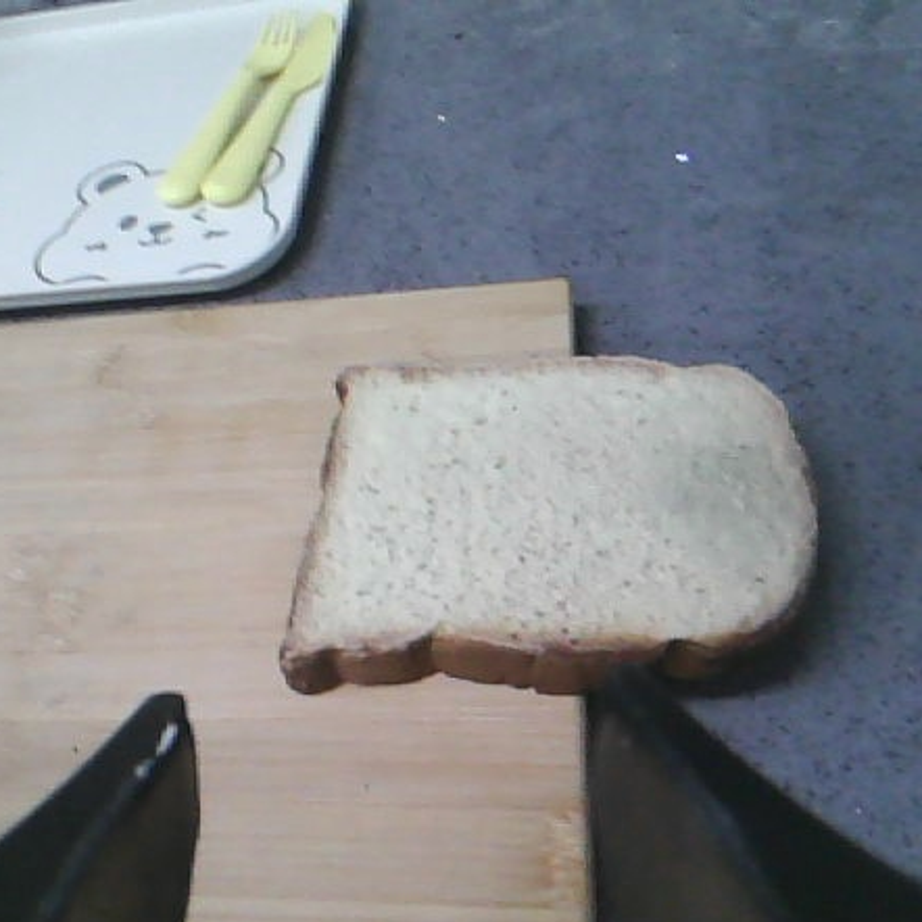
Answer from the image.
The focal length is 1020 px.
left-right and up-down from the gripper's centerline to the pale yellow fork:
Left: 10.0 cm, up: 2.9 cm.
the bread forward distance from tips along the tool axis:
16.0 cm.
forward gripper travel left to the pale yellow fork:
39.0 cm.
